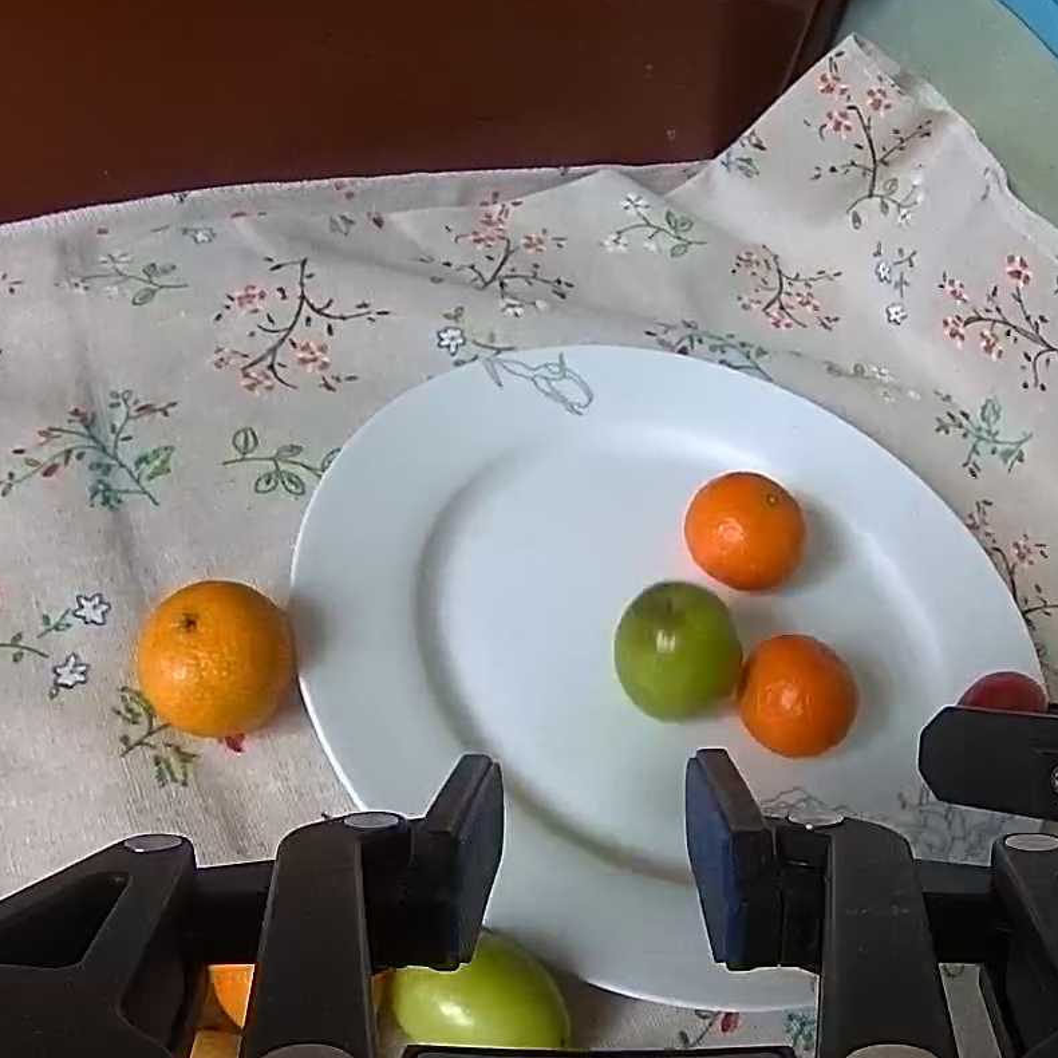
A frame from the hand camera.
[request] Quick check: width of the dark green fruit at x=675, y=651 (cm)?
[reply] Somewhere near 3.0 cm.
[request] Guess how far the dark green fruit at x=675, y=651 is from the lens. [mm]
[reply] That's 229 mm.
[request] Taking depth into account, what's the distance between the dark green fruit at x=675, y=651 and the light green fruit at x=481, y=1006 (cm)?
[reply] Somewhere around 9.5 cm.
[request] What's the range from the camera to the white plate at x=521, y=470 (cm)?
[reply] I'd estimate 27.8 cm.
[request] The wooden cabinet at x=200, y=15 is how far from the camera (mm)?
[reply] I'd say 271 mm.
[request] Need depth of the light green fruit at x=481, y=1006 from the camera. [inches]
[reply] 6.4 in or so.
